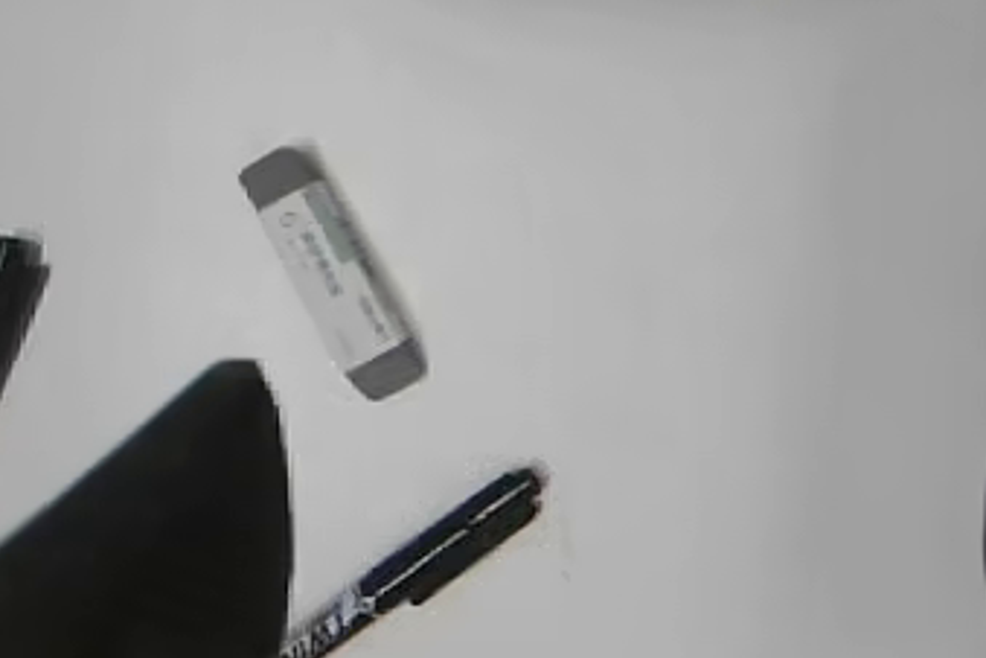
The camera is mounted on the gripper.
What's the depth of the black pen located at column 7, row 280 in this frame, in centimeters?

I'd say 34.1 cm.

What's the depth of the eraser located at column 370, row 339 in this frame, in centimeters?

I'd say 34.0 cm.

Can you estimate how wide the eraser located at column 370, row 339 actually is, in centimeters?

I'd say 1.9 cm.

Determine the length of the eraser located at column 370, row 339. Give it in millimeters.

Maybe 64 mm.

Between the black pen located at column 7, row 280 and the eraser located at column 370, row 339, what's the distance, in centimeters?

They're about 8.7 cm apart.

